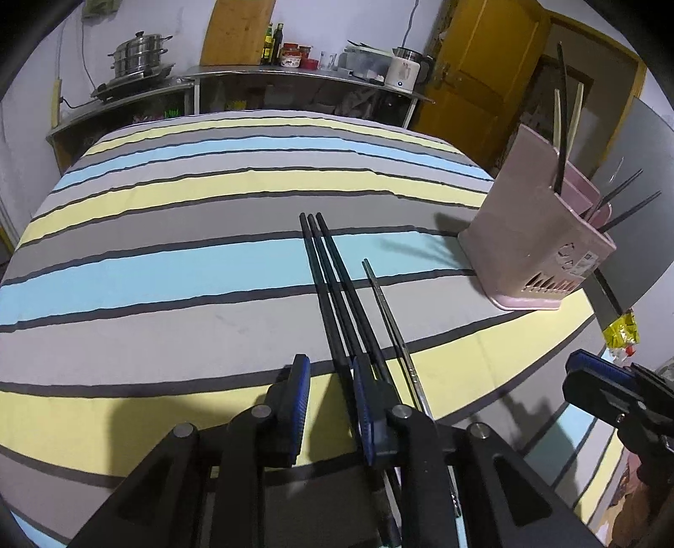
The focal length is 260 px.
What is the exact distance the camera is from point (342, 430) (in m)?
0.119

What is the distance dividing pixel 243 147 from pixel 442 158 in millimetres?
345

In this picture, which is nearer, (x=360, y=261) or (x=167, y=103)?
(x=360, y=261)

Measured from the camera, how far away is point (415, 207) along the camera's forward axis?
25.4 cm

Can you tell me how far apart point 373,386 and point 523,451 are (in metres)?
0.142

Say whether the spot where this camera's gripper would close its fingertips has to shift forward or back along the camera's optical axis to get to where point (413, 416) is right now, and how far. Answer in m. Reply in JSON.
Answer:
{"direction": "back", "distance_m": 0.056}

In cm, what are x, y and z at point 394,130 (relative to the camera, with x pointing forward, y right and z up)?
(44.2, 12.3, 33.7)

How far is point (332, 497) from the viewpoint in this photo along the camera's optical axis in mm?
97

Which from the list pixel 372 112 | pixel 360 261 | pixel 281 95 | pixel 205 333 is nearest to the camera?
pixel 205 333

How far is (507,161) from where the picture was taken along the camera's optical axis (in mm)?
168

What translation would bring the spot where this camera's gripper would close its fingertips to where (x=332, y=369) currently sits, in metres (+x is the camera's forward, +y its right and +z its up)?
(0.007, 0.000, -0.006)

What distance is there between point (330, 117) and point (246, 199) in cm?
32.7

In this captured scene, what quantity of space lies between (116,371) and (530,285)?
31.1cm

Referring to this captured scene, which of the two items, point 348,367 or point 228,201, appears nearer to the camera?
point 348,367

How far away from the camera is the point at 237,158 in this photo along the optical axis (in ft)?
0.808

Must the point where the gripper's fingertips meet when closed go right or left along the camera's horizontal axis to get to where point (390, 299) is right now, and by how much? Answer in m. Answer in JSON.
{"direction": "right", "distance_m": 0.039}

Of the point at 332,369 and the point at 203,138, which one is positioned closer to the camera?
the point at 332,369

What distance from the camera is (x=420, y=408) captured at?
0.433ft

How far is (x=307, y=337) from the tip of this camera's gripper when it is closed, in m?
0.023

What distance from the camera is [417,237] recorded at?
0.222 metres

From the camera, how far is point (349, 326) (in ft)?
0.507

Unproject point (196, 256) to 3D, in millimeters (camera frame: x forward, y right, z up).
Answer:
(160, -95, 26)

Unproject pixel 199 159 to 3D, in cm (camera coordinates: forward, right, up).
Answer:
(23.4, -15.2, 15.2)

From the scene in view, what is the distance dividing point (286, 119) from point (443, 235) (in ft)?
1.052

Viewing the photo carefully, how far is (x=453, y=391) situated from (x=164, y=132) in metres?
0.477

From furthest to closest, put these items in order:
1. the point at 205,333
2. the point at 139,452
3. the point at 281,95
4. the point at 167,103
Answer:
the point at 281,95 > the point at 167,103 > the point at 205,333 > the point at 139,452

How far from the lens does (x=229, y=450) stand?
0.190 ft
